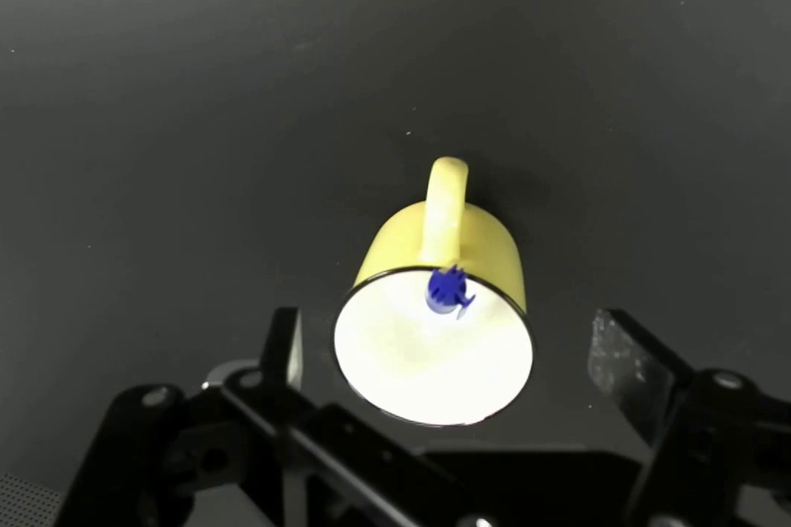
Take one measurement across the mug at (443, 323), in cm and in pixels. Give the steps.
True size ≈ 12.0 cm
Edges: (399, 417), (494, 217)
Apparent size = sqrt((494 - 399)^2 + (417 - 217)^2) = 221 px
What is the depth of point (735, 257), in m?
0.293
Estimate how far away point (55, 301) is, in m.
0.433
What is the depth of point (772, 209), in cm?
27.6
